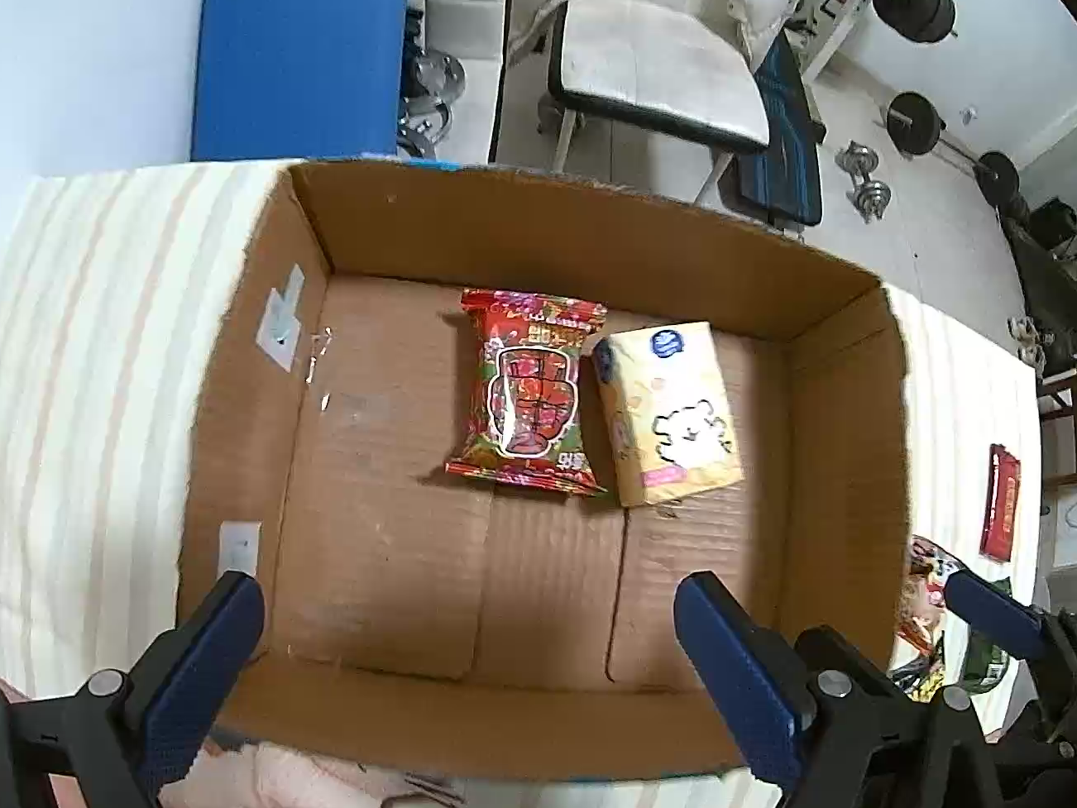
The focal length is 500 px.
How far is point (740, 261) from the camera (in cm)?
22.3
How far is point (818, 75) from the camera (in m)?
1.239
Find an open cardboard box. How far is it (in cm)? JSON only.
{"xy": [263, 394], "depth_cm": 22.7}
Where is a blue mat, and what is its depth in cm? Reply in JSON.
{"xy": [296, 39], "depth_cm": 48.7}
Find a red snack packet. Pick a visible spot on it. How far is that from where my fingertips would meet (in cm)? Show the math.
Where the fingertips would meet: at (466, 555), depth ~ 13.1 cm
Red snack packet: at (528, 394), depth ~ 25.3 cm
Ahead = object depth - fingertip depth = 25.3 - 13.1 = 12.2 cm
Right of the fingertips ~ 3.1 cm
Down from the fingertips ~ -5.0 cm
Straight-line distance = sqrt(ahead**2 + right**2 + down**2) = sqrt(12.2**2 + 3.1**2 + (-5.0)**2) = 13.5 cm
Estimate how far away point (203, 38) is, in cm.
45.4
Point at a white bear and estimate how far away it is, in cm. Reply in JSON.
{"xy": [672, 423], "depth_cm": 23.8}
